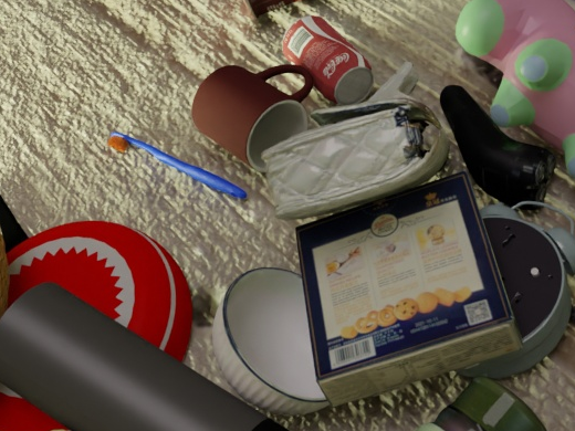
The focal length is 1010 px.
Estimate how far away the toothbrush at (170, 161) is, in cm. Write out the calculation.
Edge pixels: (109, 137), (247, 194)
Physical size across the line of sight: about 14.1 cm
Apparent size = sqrt((247 - 109)^2 + (194 - 137)^2) = 149 px
Distance = focal length * physical size / apparent size = 1010 * 14.1 / 149 = 95.6 cm
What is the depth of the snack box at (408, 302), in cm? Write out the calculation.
Edge pixels: (308, 321), (496, 260)
Physical size across the line of sight: about 14.5 cm
Apparent size = sqrt((496 - 308)^2 + (321 - 260)^2) = 198 px
Distance = focal length * physical size / apparent size = 1010 * 14.5 / 198 = 74.0 cm
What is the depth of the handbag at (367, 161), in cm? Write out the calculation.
Edge pixels: (267, 189), (442, 129)
Physical size across the line of sight: about 14.6 cm
Apparent size = sqrt((442 - 267)^2 + (189 - 129)^2) = 185 px
Distance = focal length * physical size / apparent size = 1010 * 14.6 / 185 = 79.7 cm
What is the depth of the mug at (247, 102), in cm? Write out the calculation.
Edge pixels: (191, 115), (305, 115)
Physical size across the line of sight: about 10.6 cm
Apparent size = 305 - 191 = 114 px
Distance = focal length * physical size / apparent size = 1010 * 10.6 / 114 = 93.9 cm
